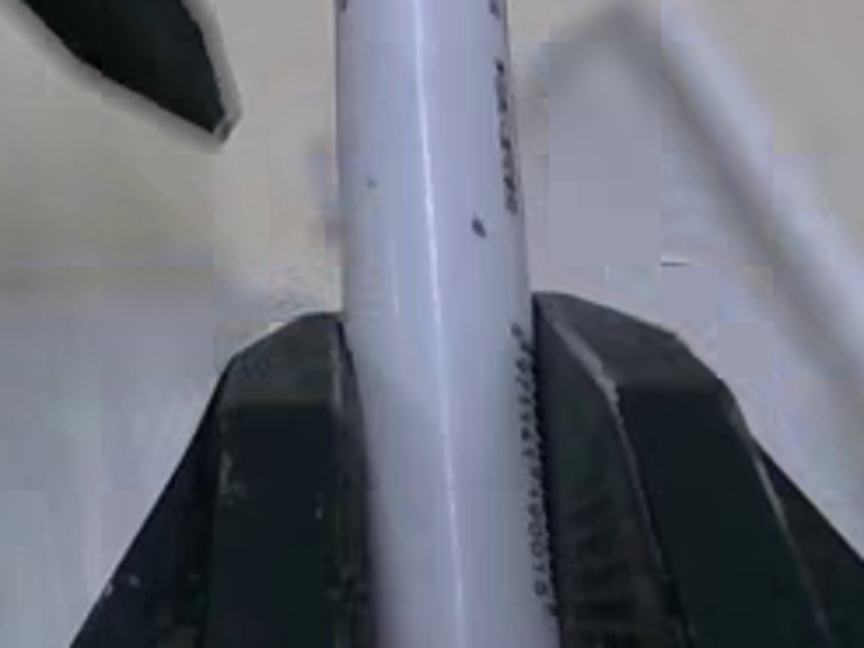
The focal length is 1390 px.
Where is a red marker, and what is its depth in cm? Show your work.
Position in the image: (421, 211)
Opposite edges: (342, 240), (524, 228)
Size in pixels = √((524 − 342)² + (240 − 228)²) = 182 px
Real size ≈ 1.3 cm
Depth = focal length × real size / size in pixels = 1390 × 1.3 / 182 = 9.9 cm
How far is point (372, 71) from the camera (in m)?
0.105
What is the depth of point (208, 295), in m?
0.297
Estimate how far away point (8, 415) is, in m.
0.267
